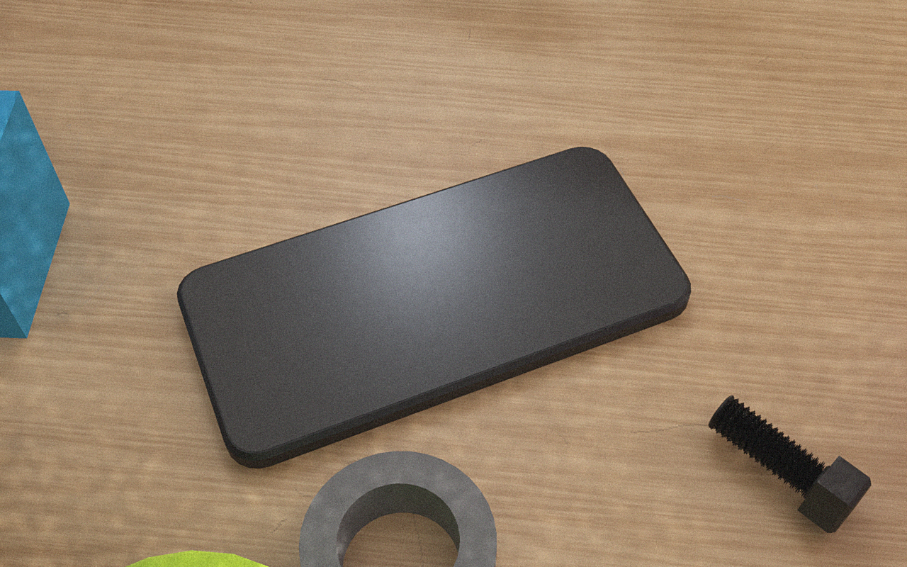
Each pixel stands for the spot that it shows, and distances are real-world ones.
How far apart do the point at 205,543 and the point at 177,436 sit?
35 mm

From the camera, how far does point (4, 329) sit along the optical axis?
341 millimetres

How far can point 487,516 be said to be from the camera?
0.953 ft

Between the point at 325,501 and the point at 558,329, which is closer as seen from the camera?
the point at 325,501

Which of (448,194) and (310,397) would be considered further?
(448,194)

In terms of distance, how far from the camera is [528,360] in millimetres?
332

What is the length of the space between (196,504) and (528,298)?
0.116m

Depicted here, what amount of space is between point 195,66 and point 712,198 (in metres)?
0.196

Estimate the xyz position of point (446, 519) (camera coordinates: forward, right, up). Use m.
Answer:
(0.301, -0.002, -0.064)

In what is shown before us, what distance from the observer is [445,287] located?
0.346 meters

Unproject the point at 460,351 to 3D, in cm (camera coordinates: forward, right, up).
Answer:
(33.3, 0.2, -2.0)

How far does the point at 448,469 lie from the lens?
29.8 cm

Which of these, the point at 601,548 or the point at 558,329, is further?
the point at 558,329

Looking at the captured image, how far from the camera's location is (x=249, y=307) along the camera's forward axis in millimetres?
342

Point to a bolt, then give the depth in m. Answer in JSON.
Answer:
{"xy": [794, 465], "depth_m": 0.305}

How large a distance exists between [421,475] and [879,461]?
13.3 centimetres

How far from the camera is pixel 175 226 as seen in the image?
371 mm

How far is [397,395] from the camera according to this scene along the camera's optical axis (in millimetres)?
324
